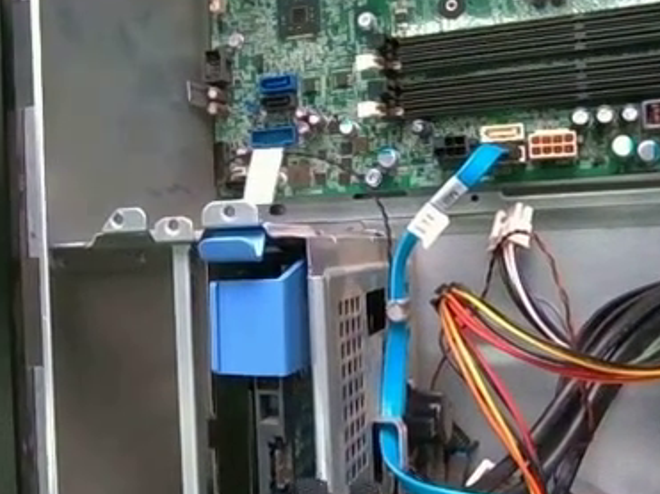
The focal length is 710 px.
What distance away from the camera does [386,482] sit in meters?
0.245

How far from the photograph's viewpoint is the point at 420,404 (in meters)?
0.300

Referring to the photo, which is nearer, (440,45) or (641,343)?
(641,343)

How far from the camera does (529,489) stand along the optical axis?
242 millimetres

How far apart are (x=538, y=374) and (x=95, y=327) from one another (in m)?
0.189

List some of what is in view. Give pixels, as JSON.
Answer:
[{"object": "blue data cable", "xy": [399, 390]}]

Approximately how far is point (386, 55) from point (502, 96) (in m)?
0.053

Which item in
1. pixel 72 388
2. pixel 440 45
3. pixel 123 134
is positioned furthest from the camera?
pixel 440 45

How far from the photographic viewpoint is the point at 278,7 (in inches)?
13.25

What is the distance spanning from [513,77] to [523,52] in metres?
0.011

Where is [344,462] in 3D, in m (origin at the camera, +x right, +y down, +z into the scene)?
(0.004, 0.065, 0.211)

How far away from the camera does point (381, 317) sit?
267 millimetres

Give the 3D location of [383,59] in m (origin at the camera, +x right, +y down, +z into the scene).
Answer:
(0.023, -0.082, 0.307)

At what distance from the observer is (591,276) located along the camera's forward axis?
12.08 inches

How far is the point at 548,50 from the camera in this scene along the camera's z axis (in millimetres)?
294

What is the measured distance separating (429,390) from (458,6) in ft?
0.568

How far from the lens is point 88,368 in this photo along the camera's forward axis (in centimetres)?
25.3

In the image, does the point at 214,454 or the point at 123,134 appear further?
the point at 123,134
